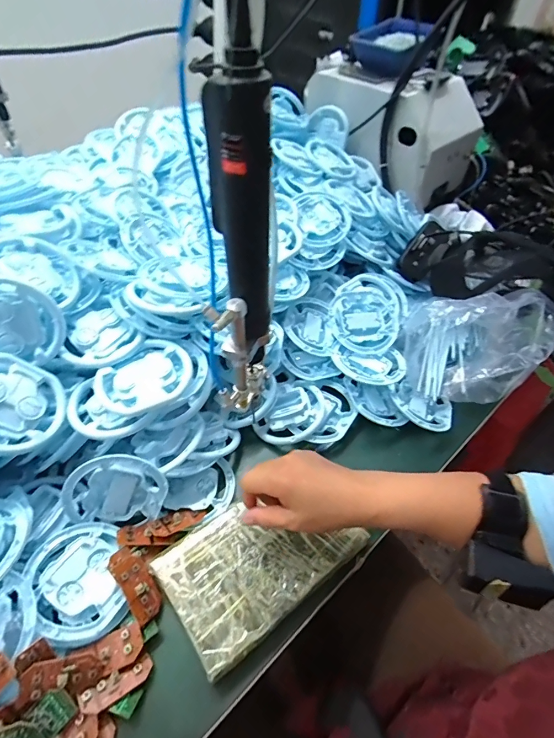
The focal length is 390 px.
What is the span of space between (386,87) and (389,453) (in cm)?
63.0

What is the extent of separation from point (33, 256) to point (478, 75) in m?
1.066

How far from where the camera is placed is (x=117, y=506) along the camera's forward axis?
435mm

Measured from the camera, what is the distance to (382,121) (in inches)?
28.22

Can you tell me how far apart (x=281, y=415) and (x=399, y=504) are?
0.216m

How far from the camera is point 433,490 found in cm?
34.9

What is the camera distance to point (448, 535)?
34.0 cm

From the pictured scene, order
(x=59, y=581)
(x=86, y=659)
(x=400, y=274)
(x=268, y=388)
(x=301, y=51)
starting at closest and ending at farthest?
1. (x=86, y=659)
2. (x=59, y=581)
3. (x=268, y=388)
4. (x=400, y=274)
5. (x=301, y=51)

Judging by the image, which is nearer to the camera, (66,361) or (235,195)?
(235,195)

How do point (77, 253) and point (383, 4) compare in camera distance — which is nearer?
point (77, 253)

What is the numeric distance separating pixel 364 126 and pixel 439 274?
1.103ft

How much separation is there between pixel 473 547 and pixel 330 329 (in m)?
0.347

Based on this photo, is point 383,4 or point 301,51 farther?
point 301,51

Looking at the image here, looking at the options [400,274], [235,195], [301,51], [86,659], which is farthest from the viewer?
[301,51]

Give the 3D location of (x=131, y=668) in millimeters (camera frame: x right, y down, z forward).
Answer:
(-131, 270, 353)

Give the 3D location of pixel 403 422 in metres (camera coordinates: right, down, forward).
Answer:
(0.173, 0.074, 0.537)

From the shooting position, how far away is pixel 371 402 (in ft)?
1.826

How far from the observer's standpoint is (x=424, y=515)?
33.9cm

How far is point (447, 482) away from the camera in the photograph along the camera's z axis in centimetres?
35.7

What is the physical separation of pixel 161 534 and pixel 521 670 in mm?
331

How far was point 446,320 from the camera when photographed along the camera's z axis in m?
0.589

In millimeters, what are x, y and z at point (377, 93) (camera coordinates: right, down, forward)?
(178, -491, 698)

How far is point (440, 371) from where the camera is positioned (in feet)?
1.877
